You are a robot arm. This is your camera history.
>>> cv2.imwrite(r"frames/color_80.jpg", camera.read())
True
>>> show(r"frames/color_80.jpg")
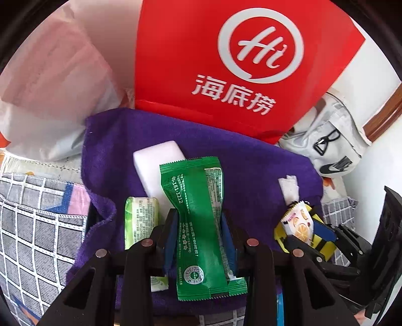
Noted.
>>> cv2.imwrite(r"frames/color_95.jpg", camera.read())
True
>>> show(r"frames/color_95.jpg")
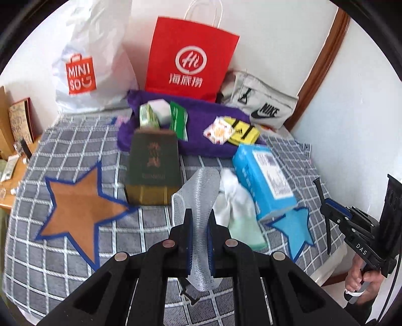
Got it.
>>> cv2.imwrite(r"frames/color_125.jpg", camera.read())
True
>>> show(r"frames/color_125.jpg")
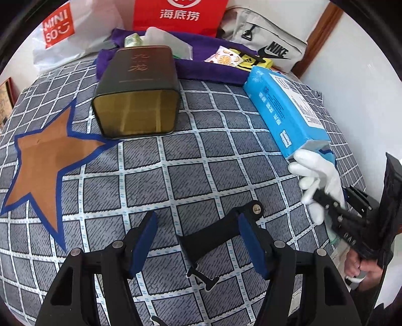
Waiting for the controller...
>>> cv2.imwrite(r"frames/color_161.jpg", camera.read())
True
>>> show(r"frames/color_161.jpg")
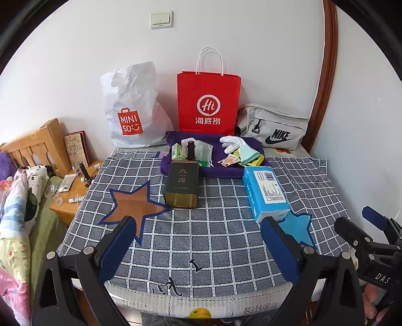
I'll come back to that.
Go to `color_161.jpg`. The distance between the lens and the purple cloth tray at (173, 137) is 57.3 cm.
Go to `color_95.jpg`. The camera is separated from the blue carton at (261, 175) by 27.2 cm.
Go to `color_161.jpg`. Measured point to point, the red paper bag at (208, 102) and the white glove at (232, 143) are 17.3 cm apart.
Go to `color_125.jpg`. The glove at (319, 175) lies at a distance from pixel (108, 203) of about 23.6 cm.
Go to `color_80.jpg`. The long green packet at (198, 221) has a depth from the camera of 11.1 cm.
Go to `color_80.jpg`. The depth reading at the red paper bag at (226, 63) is 11.5 cm.
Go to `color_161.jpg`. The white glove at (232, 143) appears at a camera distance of 54.9 cm.
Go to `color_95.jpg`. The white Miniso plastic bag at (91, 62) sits 20.0 cm from the camera.
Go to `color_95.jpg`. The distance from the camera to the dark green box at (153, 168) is 20.8 cm.
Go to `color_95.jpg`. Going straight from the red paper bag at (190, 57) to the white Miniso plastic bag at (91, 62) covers 25.5 cm.
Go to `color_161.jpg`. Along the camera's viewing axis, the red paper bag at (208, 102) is 52.1 cm out.
